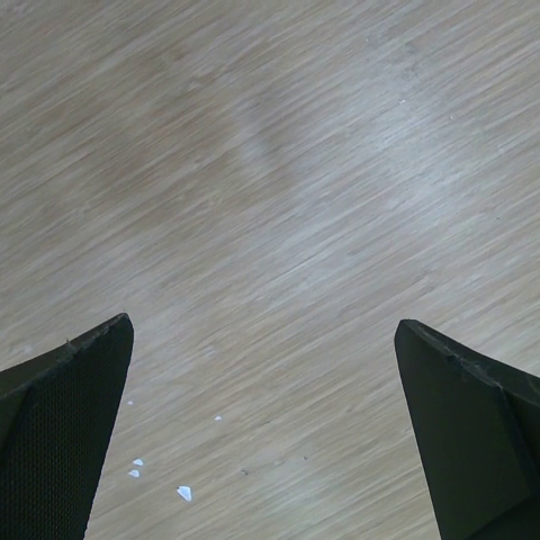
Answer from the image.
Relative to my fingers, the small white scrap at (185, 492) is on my left.
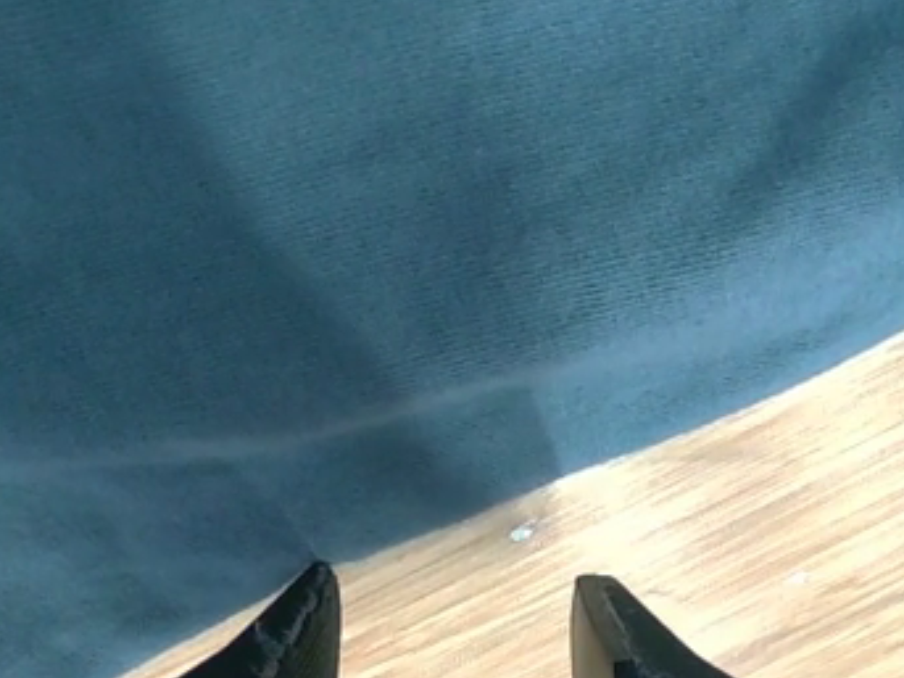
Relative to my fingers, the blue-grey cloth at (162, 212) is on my left.
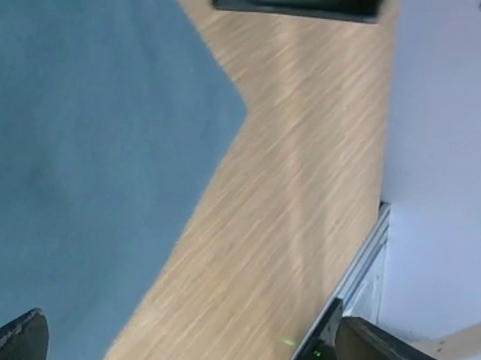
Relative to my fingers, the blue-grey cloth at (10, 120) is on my left.
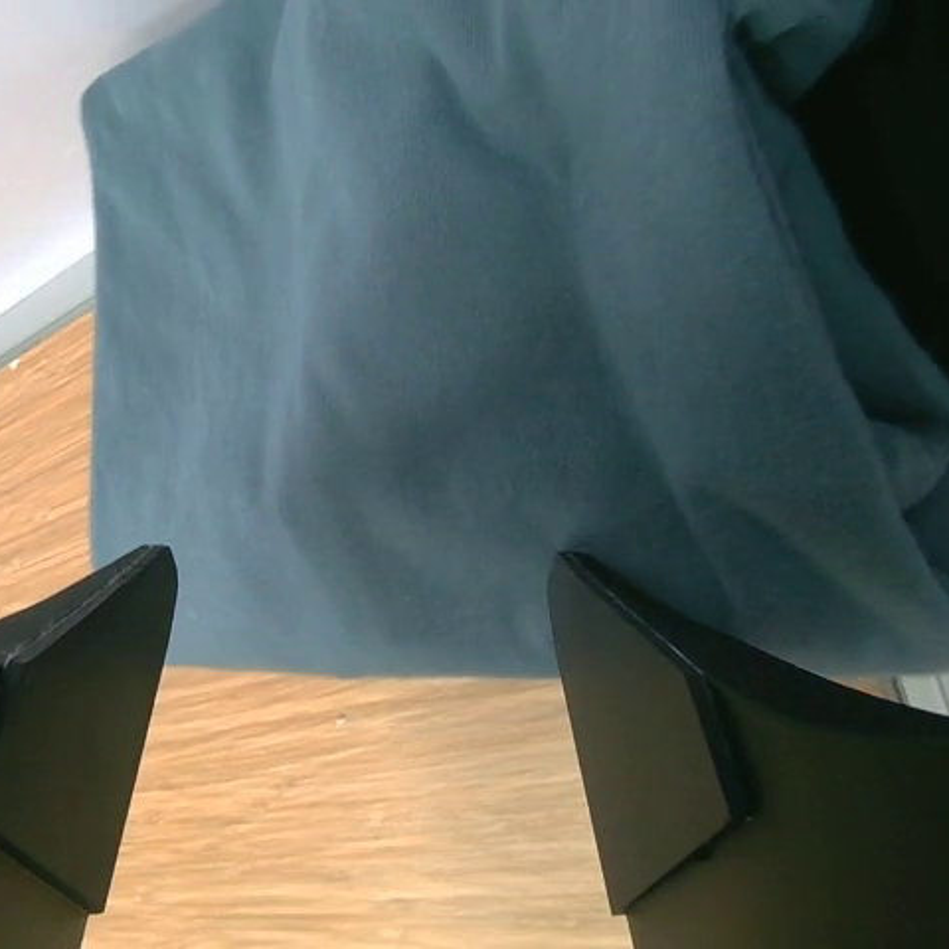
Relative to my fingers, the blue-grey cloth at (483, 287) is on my right.
